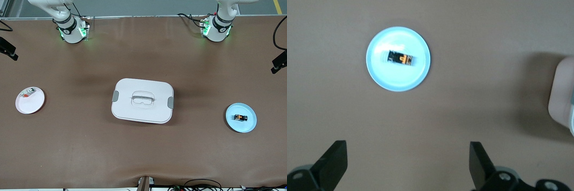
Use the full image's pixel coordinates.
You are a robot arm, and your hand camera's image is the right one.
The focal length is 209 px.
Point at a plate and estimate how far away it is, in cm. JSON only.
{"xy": [381, 74], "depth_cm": 62.2}
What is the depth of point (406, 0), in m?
0.614
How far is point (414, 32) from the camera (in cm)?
60.1
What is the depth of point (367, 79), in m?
0.628
